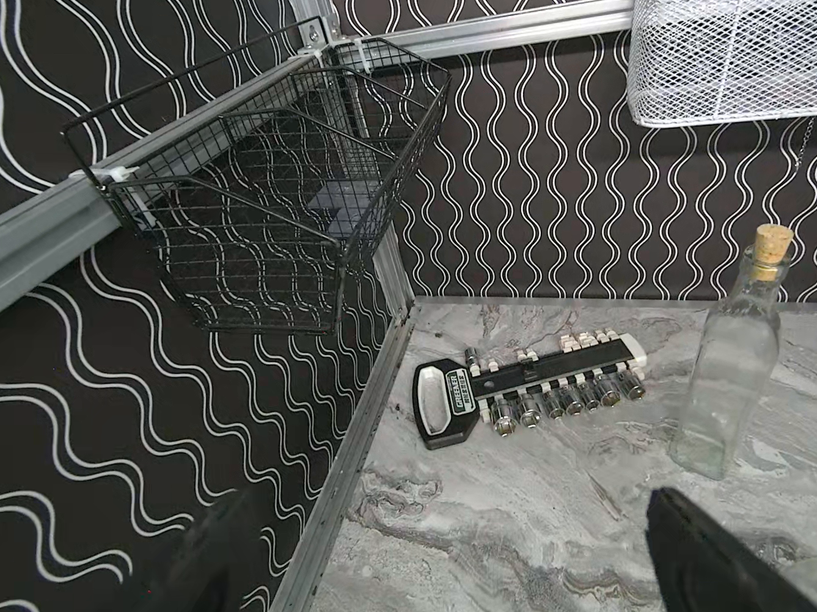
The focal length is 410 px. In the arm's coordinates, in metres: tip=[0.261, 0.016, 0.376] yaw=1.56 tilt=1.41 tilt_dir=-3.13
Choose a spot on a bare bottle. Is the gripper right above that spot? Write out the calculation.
Bare bottle: at (728, 355)
Going straight down, the gripper lands: below the picture
Error right in the picture ≈ 0.207 m
Error up in the picture ≈ 0.199 m
Picture right, in the arm's axes = (cos(yaw), sin(yaw)) = (cos(1.56), sin(1.56)) = (0.011, 1.000)
Picture up, in the arm's axes = (-sin(yaw), cos(yaw)) = (-1.000, 0.011)
Move = error right × picture right + error up × picture up = 0.207 × (0.011, 1.000) + 0.199 × (-1.000, 0.011) = (-0.197, 0.209) m
Goal = tip + move = (0.261, 0.016) + (-0.197, 0.209) = (0.064, 0.225) m
Distance to move = √((-0.197)² + 0.209²) = 0.287 m
Lined up (within 0.02 m)? 0.287 ≥ 0.02, so no
